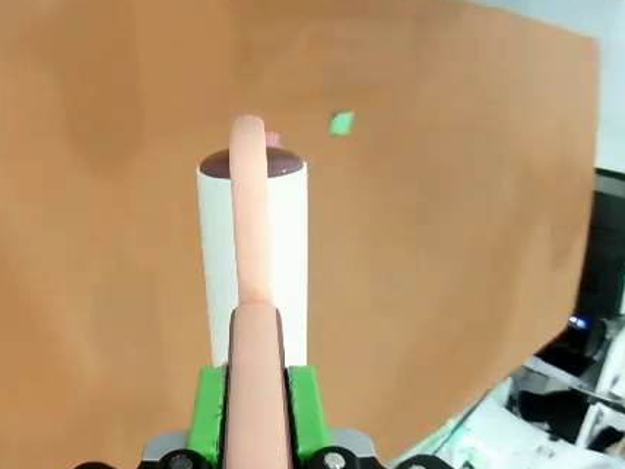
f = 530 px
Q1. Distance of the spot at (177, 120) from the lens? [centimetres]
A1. 35.5

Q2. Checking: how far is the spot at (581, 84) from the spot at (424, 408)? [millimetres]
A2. 604

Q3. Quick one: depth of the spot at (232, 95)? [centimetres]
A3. 38.0

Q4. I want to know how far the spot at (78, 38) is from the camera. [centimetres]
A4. 29.5

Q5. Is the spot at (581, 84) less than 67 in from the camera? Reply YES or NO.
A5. YES

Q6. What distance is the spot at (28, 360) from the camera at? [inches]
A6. 12.5

